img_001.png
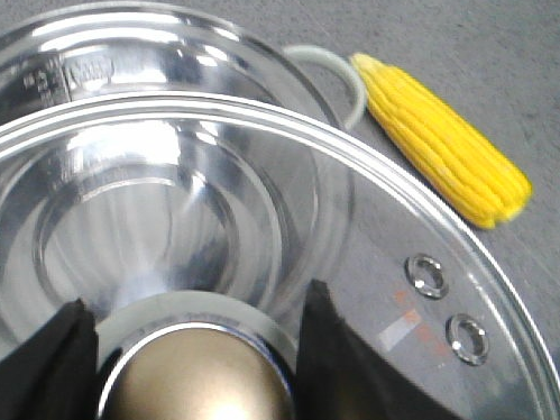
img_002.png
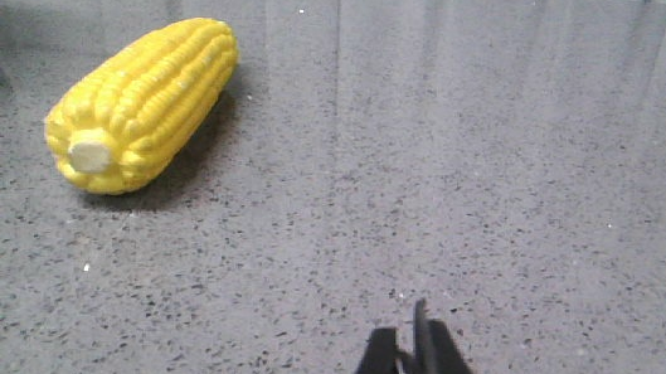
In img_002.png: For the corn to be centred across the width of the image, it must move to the right.
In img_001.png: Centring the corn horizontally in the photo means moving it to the left.
